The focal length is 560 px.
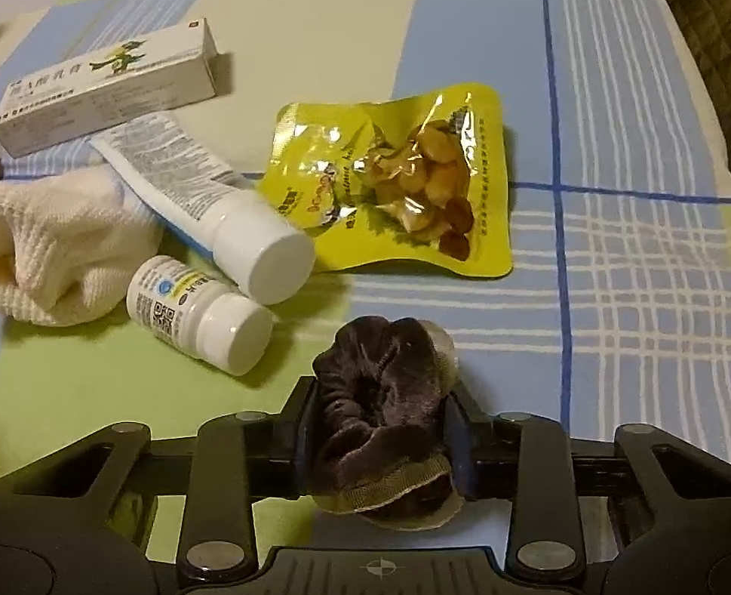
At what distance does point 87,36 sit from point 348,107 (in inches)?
8.62

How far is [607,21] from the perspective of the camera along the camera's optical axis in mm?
264

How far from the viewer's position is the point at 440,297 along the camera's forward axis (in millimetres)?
194

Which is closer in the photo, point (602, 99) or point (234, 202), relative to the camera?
point (234, 202)

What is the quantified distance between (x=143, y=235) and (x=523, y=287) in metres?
0.14

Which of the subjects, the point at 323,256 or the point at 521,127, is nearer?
the point at 323,256

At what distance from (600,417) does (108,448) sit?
0.469ft

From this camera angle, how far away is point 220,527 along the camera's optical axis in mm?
66

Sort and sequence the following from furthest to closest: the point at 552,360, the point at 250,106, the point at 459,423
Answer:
the point at 250,106, the point at 552,360, the point at 459,423

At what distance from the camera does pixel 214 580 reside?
0.188 feet

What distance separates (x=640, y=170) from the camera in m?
0.21

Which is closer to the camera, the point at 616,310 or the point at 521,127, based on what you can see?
the point at 616,310

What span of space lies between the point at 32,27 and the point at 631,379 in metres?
0.44

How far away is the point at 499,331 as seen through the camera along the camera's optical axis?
0.608 ft

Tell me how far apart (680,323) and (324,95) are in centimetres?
18.4

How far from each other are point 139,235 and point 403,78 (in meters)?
0.14

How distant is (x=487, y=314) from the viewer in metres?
0.19

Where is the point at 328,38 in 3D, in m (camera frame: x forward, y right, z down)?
(0.276, -0.020, -0.136)

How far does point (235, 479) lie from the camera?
77 millimetres

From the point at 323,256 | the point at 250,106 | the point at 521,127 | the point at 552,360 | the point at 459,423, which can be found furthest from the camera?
the point at 250,106

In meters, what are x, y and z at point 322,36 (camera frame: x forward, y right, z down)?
(0.277, -0.024, -0.138)

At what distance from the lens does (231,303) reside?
6.83 inches

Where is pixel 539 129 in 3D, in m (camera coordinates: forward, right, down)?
(0.228, 0.075, -0.072)
